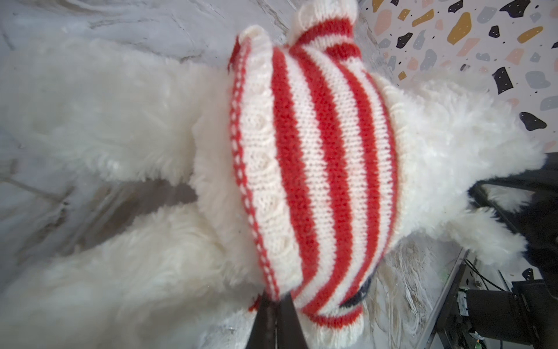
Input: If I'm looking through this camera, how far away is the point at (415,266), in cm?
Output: That's 30.0 cm.
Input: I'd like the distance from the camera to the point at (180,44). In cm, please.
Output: That's 19.1 cm.
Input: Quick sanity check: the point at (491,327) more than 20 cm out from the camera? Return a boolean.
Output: True
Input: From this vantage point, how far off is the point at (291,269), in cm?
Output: Roughly 6.8 cm.
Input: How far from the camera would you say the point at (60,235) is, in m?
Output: Depth: 0.108 m.
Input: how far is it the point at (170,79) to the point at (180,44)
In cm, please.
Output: I get 14.5 cm.
